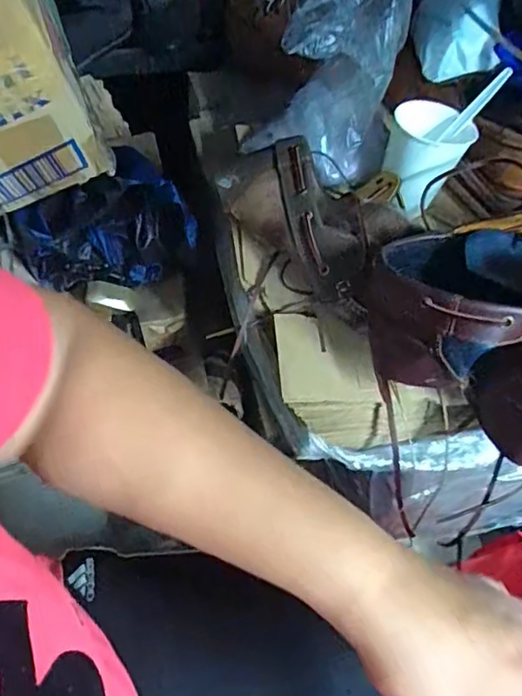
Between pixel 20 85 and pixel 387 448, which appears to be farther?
pixel 387 448

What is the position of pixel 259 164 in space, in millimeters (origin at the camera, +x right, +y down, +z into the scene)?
(-1, -160, 483)

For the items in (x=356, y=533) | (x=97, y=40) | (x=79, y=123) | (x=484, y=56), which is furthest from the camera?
(x=97, y=40)

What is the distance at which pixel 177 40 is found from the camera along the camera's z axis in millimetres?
733

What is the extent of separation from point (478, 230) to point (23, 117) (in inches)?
13.69

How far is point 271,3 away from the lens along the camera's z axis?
630mm

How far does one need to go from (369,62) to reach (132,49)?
0.383m

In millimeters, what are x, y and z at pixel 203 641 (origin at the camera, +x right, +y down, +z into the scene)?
(-40, 202, 388)

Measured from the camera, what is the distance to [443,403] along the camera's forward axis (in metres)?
0.442

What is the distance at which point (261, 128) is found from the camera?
0.581 metres

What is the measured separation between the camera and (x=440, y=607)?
273 millimetres

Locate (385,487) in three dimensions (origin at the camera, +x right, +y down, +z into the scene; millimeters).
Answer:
(109, 123, 501)

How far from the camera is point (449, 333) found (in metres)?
0.367

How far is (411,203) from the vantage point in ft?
1.715

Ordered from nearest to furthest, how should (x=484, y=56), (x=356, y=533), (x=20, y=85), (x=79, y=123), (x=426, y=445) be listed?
(x=356, y=533) → (x=20, y=85) → (x=79, y=123) → (x=426, y=445) → (x=484, y=56)

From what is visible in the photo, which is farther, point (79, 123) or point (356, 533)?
point (79, 123)

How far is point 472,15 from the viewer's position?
53.0cm

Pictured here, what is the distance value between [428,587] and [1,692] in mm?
194

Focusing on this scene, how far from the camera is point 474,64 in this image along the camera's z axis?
0.546 m

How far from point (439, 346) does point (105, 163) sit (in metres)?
0.314

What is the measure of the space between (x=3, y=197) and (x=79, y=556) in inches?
11.44

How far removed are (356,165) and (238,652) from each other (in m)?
0.423

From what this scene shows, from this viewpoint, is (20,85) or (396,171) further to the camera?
(396,171)
